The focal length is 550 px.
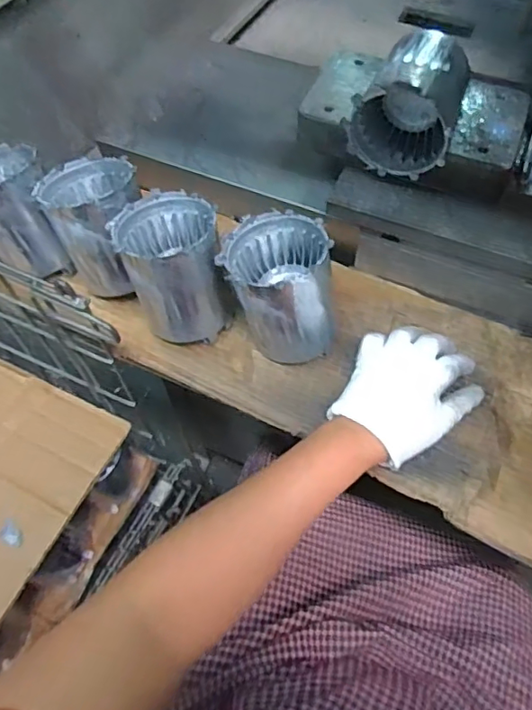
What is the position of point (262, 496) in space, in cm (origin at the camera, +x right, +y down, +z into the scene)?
(-0.1, 10.4, 43.1)

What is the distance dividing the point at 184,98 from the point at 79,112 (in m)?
0.13

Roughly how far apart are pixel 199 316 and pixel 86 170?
198 millimetres

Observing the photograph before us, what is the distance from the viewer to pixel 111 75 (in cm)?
67.5

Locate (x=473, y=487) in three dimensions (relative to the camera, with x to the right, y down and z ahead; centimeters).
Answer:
(17.9, 11.0, 47.4)

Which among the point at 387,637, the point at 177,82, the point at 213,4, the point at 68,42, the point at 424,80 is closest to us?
the point at 424,80

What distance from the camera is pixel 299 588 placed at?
57.1cm

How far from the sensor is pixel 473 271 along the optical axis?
20.69 inches

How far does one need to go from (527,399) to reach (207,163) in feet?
1.40

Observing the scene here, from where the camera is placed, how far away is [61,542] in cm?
68.6

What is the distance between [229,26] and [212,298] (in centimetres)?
62.5

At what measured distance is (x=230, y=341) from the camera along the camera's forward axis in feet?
1.83

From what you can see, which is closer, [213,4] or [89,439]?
[89,439]

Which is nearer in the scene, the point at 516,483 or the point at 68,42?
the point at 516,483

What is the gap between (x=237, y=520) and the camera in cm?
41.9

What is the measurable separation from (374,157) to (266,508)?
0.34 m

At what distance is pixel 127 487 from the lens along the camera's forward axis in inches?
30.22

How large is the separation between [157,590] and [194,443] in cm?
91.2

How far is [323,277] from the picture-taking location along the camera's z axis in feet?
1.58

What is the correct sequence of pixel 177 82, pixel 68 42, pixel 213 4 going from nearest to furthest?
pixel 68 42, pixel 177 82, pixel 213 4

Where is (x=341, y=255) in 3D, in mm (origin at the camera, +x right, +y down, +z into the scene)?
(83, -110, 580)

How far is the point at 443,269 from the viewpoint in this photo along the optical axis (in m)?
0.54

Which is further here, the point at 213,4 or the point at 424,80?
the point at 213,4
